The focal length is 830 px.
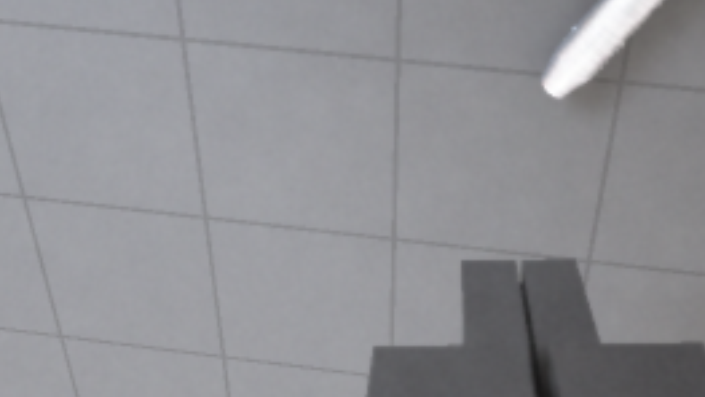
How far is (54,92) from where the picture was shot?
0.643 feet

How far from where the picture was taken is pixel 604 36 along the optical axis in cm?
15.0

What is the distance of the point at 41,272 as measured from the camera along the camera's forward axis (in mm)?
229

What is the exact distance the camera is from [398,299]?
208 mm

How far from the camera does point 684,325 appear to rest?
0.19m
